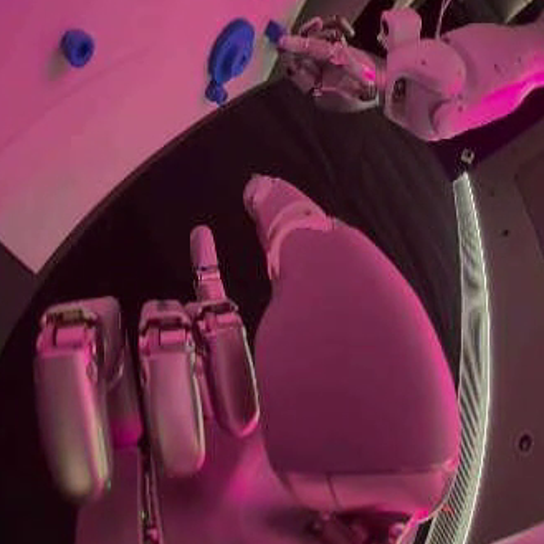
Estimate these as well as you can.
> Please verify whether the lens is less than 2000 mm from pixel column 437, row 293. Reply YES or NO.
YES
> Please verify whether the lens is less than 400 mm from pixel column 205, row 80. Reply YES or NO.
YES
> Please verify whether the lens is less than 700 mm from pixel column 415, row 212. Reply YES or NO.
NO
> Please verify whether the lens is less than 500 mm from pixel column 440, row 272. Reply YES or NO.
NO
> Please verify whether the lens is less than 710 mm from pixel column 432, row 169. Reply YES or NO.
NO
